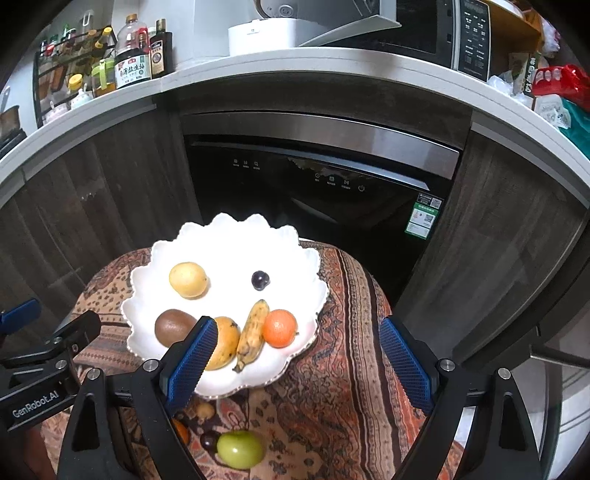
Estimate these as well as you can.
Pick the nearer of the black built-in dishwasher at (313, 184) and the spot at pixel (407, 188). The spot at pixel (407, 188)
Which is farther away in this picture, the spot at pixel (158, 337) or the white scalloped plate at (229, 236)? The white scalloped plate at (229, 236)
I'm trying to tell which is farther from the camera, the spot at pixel (176, 131) or the spot at pixel (280, 263). The spot at pixel (176, 131)
How long would a straight line from the black built-in dishwasher at (313, 184) to the white scalloped plate at (229, 236) be? Around 183 mm
Now determine: the spot at pixel (304, 172) or the spot at pixel (435, 141), which is farther from the camera? The spot at pixel (304, 172)
Straight-line distance, the spot at pixel (176, 131) to the spot at pixel (280, 263)? Around 451 mm
